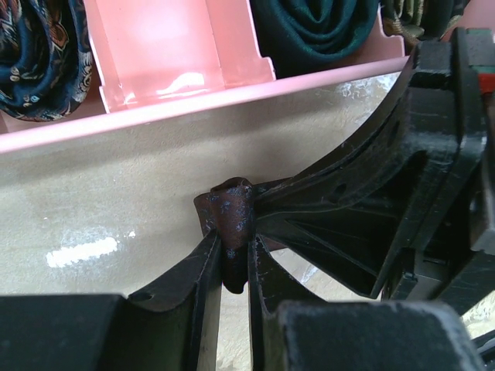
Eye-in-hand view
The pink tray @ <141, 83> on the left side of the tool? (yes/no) Yes
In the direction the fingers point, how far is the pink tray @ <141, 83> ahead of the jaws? ~7.5 centimeters
